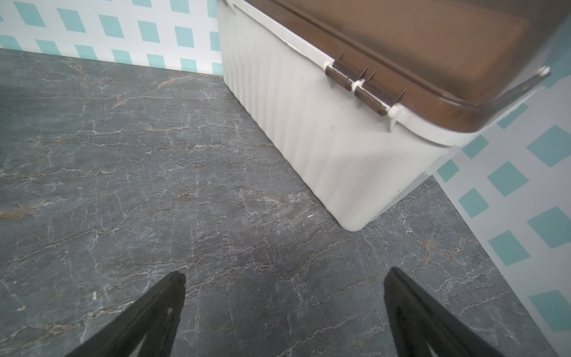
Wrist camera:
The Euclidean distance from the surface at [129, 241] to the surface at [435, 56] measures 9.8 in.
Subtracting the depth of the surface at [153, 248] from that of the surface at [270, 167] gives 3.1 in.
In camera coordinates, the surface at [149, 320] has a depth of 2.9 in.
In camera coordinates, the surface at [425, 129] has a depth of 4.2 in.
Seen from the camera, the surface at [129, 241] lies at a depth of 6.8 in.
